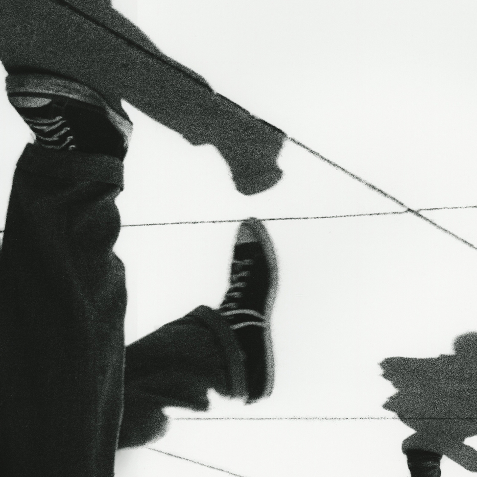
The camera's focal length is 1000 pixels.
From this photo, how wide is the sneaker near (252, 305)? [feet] Around 0.3 ft
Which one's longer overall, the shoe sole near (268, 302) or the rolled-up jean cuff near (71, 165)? The shoe sole
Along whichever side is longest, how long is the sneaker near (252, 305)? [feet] Around 1.0 ft
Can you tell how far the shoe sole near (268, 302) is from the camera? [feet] Around 5.5 ft
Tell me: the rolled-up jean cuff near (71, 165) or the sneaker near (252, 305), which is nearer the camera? The rolled-up jean cuff
